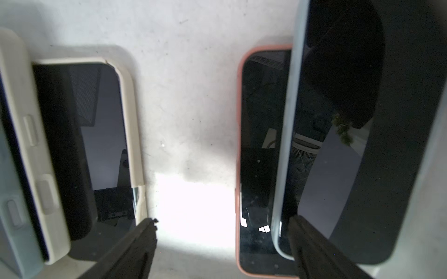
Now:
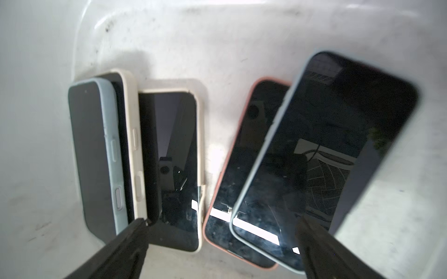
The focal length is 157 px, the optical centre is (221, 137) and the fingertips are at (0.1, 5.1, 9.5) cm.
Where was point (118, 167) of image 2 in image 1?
[7, 172]
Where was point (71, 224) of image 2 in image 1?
out of view
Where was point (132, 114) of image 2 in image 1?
[20, 95]
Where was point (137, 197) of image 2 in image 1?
[44, 209]
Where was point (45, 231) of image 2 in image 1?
out of view
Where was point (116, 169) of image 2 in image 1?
[5, 174]
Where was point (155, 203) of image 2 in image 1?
[82, 212]
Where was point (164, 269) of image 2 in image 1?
out of view
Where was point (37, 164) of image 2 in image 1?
out of view
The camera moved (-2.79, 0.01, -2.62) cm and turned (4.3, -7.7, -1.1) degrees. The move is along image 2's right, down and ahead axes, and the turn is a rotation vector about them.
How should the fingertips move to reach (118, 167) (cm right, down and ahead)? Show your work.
Match in image 1: (7, 172)
Lens distortion: small
With the camera's turn undone = (7, 172) rotated by (-4.3, 7.7, 1.1) degrees = (55, 175)
Disparity in x = 55 - 118 = -63 px
Pixels from centre = 55 - 221 = -166 px
Depth = (focal length * move right - pixels from centre * move ahead) / disparity = (157 * (-2.79) - (-166) * (-2.62)) / (-63) = (-438.03 - 434.92) / (-63) = -872.95 / (-63) = 13.9 cm
Right of the camera = (x - centre x) * depth / focal length = (118 - 221) * 13.9 / 157 = -9.1 cm
Down from the camera = (y - centre y) * depth / focal length = (167 - 137) * 13.9 / 157 = 2.7 cm
Offset = (right, down, depth) - fingertips = (-9.1, 2.7, 13.9) - (0.1, 5.1, 9.5) = (-9.2, -2.4, 4.4) cm
Between the fingers? no
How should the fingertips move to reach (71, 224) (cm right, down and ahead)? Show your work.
Match in image 1: out of view, so can't triangulate
Depth ~ 17.3 cm
Right of the camera ~ -16.6 cm
Down from the camera ~ 9.1 cm
Offset = (right, down, depth) - fingertips = (-16.6, 9.1, 17.3) - (0.1, 5.1, 9.5) = (-16.7, 4.0, 7.8) cm
Between the fingers? no
